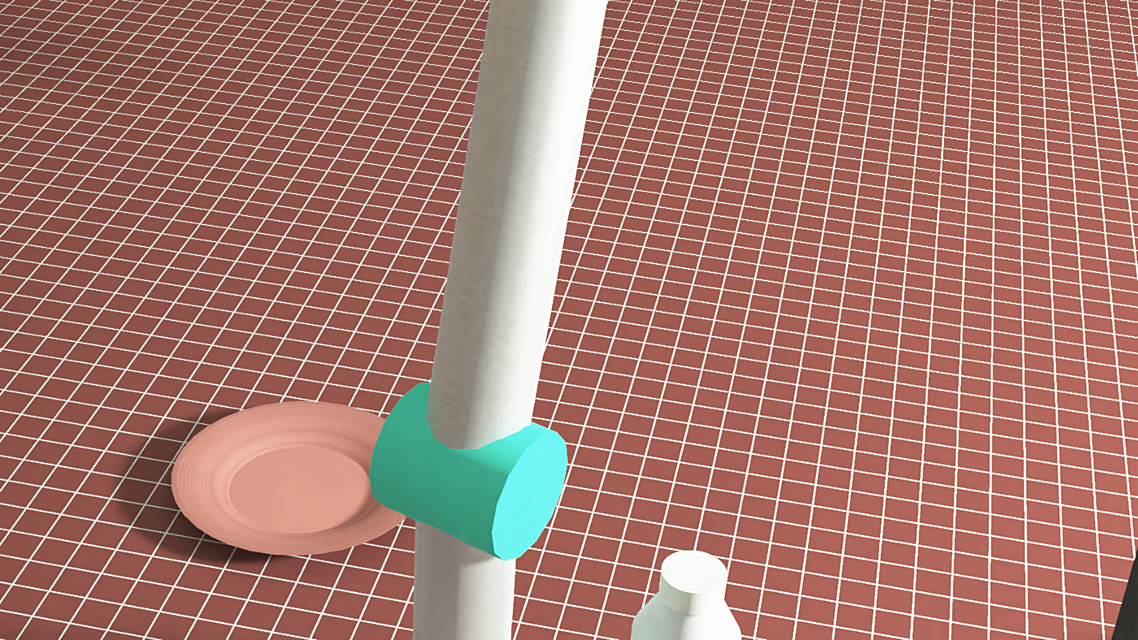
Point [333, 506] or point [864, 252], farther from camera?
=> point [864, 252]
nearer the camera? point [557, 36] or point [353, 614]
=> point [557, 36]
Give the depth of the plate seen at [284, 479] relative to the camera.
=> ~109.1cm
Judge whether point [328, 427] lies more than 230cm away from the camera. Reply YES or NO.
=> NO
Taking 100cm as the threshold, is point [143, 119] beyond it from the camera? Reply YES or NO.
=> YES
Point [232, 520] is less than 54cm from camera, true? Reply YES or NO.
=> NO
